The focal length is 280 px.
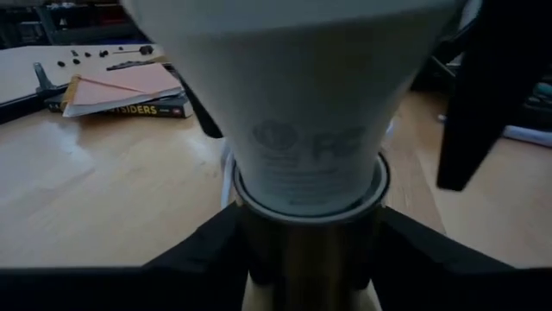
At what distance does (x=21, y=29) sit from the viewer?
271.6cm

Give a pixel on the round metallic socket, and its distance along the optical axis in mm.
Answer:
(302,251), 69 mm

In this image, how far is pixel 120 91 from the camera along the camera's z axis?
13.46 inches

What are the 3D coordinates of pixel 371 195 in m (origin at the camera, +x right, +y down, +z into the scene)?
(0.023, 0.009, 0.069)

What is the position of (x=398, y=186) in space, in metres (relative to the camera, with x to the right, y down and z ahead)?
(0.084, 0.020, 0.194)

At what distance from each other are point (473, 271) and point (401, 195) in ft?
0.45

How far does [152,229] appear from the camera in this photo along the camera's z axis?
16.7 cm

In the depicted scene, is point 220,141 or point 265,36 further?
point 220,141

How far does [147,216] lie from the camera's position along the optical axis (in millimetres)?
177

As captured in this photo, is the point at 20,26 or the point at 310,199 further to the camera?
the point at 20,26

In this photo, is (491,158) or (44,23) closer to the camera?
(491,158)

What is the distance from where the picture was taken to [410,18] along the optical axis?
39 mm

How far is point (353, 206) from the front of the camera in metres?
0.07

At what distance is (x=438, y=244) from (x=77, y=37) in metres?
3.23

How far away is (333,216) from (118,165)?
0.742ft

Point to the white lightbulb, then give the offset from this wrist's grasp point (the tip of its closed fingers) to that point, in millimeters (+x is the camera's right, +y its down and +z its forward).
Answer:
(302,113), offset (-6, -27, -61)

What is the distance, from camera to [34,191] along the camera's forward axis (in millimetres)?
206

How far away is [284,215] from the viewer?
6.5 centimetres

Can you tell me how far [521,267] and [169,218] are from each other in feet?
0.63
